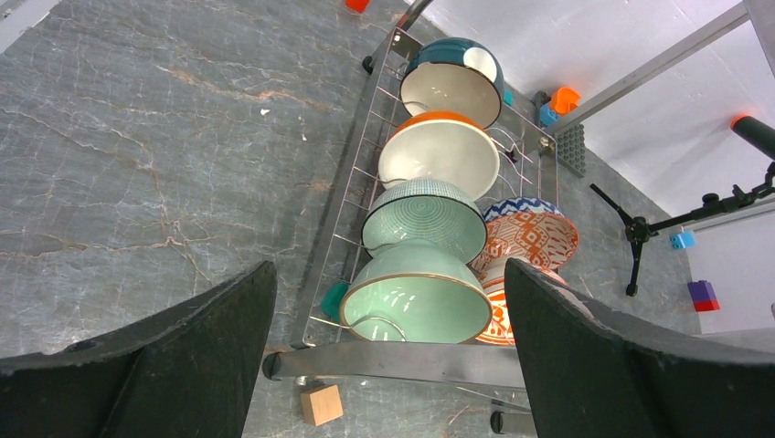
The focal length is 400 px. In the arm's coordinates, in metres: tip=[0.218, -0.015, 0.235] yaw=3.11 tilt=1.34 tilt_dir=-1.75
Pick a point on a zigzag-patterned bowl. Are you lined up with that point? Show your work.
Zigzag-patterned bowl: at (517, 204)
Where the gripper would land if it went straight down: (244, 337)
Error right in the picture ≈ 0.218 m
Error up in the picture ≈ 0.129 m
Picture right, in the arm's axes = (cos(yaw), sin(yaw)) = (cos(3.11), sin(3.11)) = (-1.000, 0.032)
Picture up, in the arm's axes = (-sin(yaw), cos(yaw)) = (-0.032, -1.000)
Move = error right × picture right + error up × picture up = 0.218 × (-1.000, 0.032) + 0.129 × (-0.032, -1.000) = (-0.222, -0.122) m
New position = tip + move = (0.218, -0.015) + (-0.222, -0.122) = (-0.004, -0.137) m
Distance to move = √((-0.222)² + (-0.122)²) = 0.253 m
Lined up (within 0.02 m)? 0.253 ≥ 0.02, so no
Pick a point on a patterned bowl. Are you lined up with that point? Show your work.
Patterned bowl: at (426, 210)
Where the gripper would land if it went straight down: (244, 337)
Error right in the picture ≈ 0.106 m
Error up in the picture ≈ 0.096 m
Picture right, in the arm's axes = (cos(yaw), sin(yaw)) = (cos(3.11), sin(3.11)) = (-1.000, 0.032)
Picture up, in the arm's axes = (-sin(yaw), cos(yaw)) = (-0.032, -1.000)
Move = error right × picture right + error up × picture up = 0.106 × (-1.000, 0.032) + 0.096 × (-0.032, -1.000) = (-0.109, -0.093) m
New position = tip + move = (0.218, -0.015) + (-0.109, -0.093) = (0.109, -0.108) m
Distance to move = √((-0.109)² + (-0.093)²) = 0.143 m
Lined up (within 0.02 m)? 0.143 ≥ 0.02, so no
